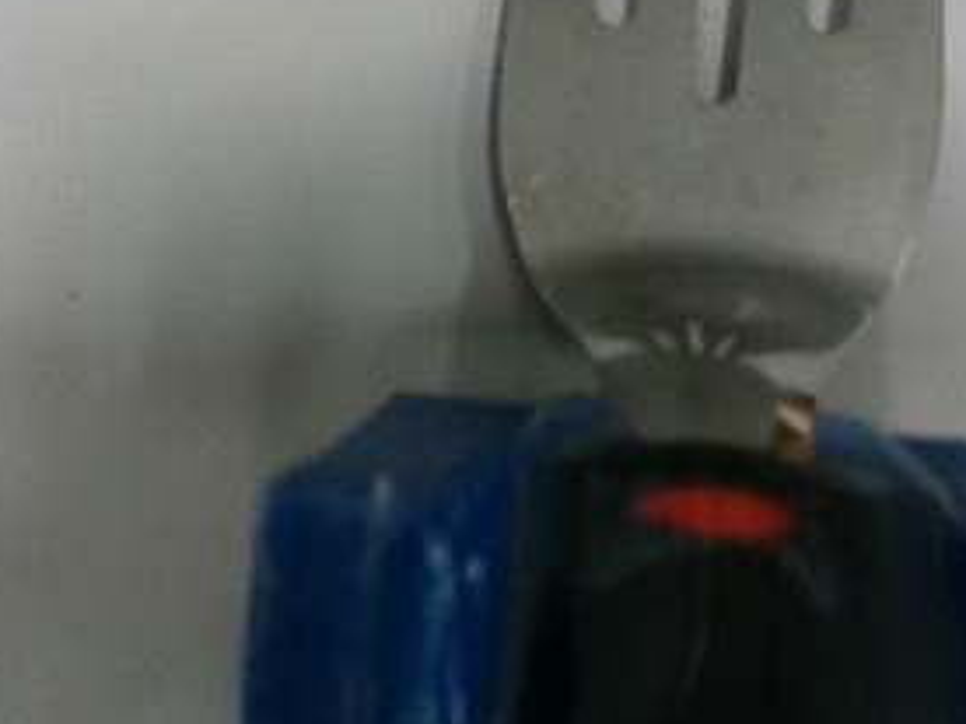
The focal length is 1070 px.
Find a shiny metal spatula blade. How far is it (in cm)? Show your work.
Pixel: (715, 208)
Edges: (505, 197), (925, 197)
Size in the image = 925 − 505 = 420 px
Real size ≈ 3.8 cm
Distance = focal length × real size ÷ size in the image = 1070 × 3.8 ÷ 420 = 9.7 cm
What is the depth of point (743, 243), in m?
0.09
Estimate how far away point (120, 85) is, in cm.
11.4
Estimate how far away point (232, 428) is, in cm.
10.5
